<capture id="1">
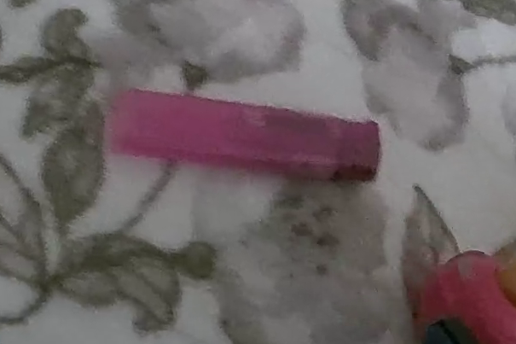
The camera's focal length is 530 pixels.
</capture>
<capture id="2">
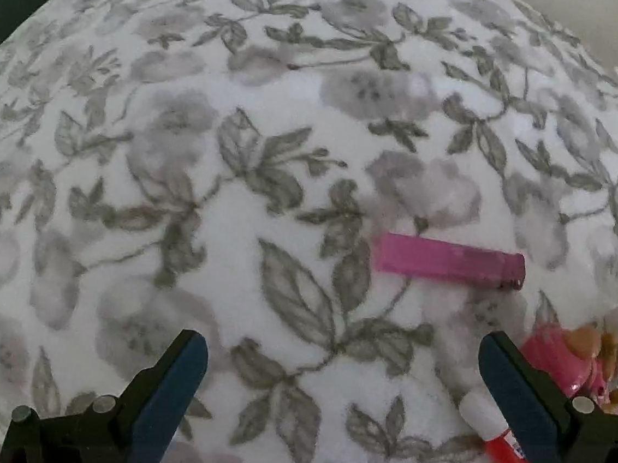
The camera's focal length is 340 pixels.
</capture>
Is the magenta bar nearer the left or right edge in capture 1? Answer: Left.
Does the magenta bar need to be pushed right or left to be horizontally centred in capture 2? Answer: Left.
